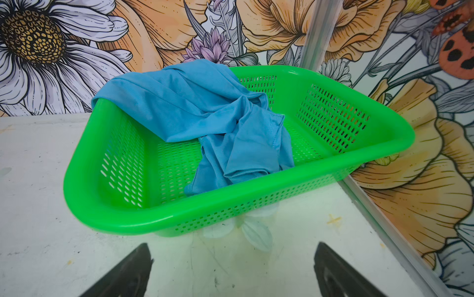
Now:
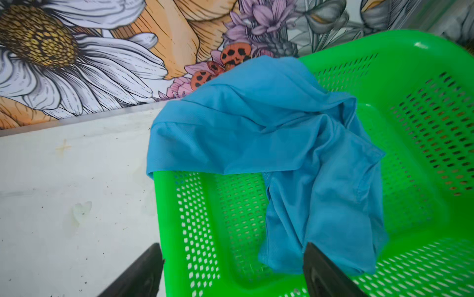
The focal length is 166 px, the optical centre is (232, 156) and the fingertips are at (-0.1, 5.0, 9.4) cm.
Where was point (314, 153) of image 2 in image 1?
[239, 122]
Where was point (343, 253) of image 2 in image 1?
[254, 164]
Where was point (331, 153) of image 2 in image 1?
[249, 119]
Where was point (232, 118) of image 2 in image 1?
[178, 96]
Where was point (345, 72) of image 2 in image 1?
[259, 85]
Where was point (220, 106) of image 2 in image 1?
[168, 84]
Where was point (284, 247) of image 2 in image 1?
[210, 180]
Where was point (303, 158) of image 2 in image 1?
[230, 123]
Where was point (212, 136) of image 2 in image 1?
[159, 105]
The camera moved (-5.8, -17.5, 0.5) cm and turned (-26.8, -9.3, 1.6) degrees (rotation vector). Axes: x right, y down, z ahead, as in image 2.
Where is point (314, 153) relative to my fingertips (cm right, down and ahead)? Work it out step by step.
In image 1: (239, 122)
Lens distortion: small
With the camera's turn undone = (239, 122) rotated by (26.8, 9.3, -1.6) degrees = (270, 21)
Shift in y = 21 − 153 = -132 px
Pixels from centre = 21 − 156 = -135 px
Depth = (focal length × move down − pixels from centre × move ahead) ÷ shift = (166 × (-17.5) − (-135) × 0.5) ÷ (-132) = (-2905 − (-67.5)) ÷ (-132) = -2837.5 ÷ (-132) = 21.5 cm
Right of the camera = (x − centre x) × depth ÷ focal length = (314 − 232) × 21.5 ÷ 166 = 10.6 cm
Down from the camera = (y − centre y) × depth ÷ focal length = (153 − 156) × 21.5 ÷ 166 = -0.4 cm
From the fingertips = (right, down, depth) − fingertips = (10.6, -0.4, 21.5) − (-0.1, 5.0, 9.4) = (10.7, -5.4, 12.1) cm
Would closing now pinch that exact spot? no
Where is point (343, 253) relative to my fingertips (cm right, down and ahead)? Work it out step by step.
In image 1: (254, 164)
Lens distortion: small
With the camera's turn undone = (254, 164) rotated by (26.8, 9.3, -1.6) degrees = (285, 79)
Shift in y = 79 − 253 = -174 px
Pixels from centre = 79 − 156 = -77 px
Depth = (focal length × move down − pixels from centre × move ahead) ÷ shift = (166 × (-17.5) − (-77) × 0.5) ÷ (-174) = (-2905 − (-38.5)) ÷ (-174) = -2866.5 ÷ (-174) = 16.5 cm
Right of the camera ≈ 11.1 cm
Down from the camera ≈ 9.0 cm
From the fingertips = (right, down, depth) − fingertips = (11.1, 9.0, 16.5) − (-0.1, 5.0, 9.4) = (11.2, 4.0, 7.1) cm
Would closing now pinch that exact spot? no
